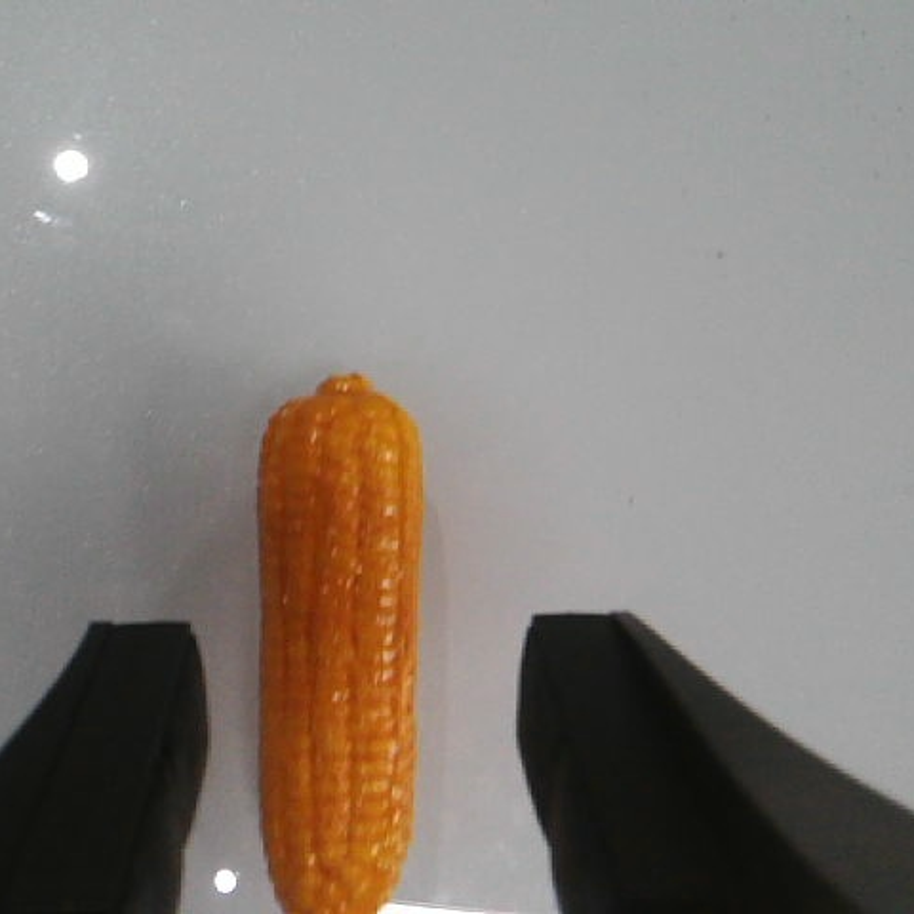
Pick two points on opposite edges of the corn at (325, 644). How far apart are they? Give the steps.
True span ≈ 3.8 cm
Endpoints: (261, 644), (416, 644)
Span in the image = 416 − 261 = 155 px
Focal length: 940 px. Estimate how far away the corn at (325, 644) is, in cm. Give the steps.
Depth = focal length × true span ÷ span in the image = 940 × 3.8 ÷ 155 = 23.0 cm
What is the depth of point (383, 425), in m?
0.24
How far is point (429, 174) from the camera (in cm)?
30.1
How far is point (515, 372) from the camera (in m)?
0.29
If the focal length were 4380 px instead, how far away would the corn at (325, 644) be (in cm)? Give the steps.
Depth = focal length × true span ÷ span in the image = 4380 × 3.8 ÷ 155 = 107.4 cm
